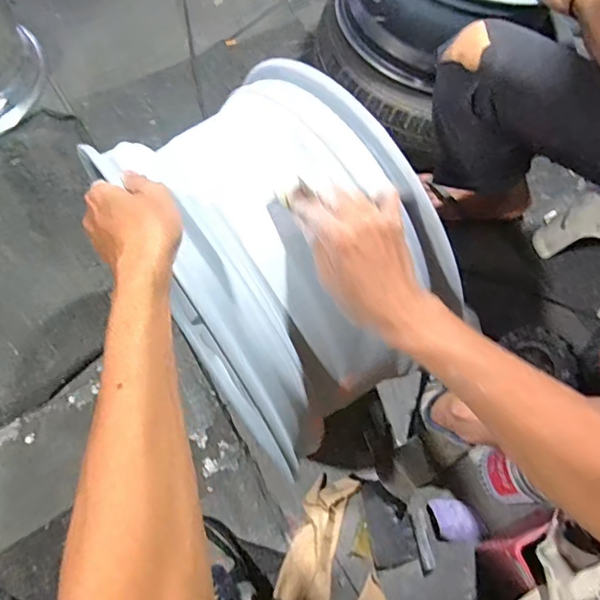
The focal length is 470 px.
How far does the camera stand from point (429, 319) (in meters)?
0.38

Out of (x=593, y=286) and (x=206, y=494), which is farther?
(x=593, y=286)

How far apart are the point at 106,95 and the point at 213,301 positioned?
827 mm

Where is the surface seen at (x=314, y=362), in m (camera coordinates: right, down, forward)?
(0.014, 0.059, 0.459)

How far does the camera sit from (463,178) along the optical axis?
0.75 metres

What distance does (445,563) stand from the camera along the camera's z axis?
70.5 cm

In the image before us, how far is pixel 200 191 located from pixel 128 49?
85.1 centimetres

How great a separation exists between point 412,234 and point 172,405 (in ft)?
0.92

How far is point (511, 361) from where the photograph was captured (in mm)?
367

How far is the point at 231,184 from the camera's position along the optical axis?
1.433ft

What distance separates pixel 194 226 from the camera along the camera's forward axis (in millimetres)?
400

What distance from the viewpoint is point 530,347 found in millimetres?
789

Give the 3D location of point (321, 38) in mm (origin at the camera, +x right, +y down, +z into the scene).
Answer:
(44, -535, 935)

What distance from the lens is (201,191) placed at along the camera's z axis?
0.43m

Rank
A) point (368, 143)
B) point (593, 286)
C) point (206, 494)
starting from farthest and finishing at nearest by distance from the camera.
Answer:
point (593, 286), point (206, 494), point (368, 143)

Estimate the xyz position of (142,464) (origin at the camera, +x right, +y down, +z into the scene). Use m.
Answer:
(-0.086, 0.089, 0.268)

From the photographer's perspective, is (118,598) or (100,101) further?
(100,101)

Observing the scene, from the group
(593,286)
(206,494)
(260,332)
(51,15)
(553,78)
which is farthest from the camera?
(51,15)

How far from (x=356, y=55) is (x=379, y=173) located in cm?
54.8

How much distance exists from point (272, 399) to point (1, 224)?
0.71m

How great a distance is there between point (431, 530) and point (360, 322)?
470mm

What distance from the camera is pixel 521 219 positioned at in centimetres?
94.7

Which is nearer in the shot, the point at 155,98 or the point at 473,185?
the point at 473,185
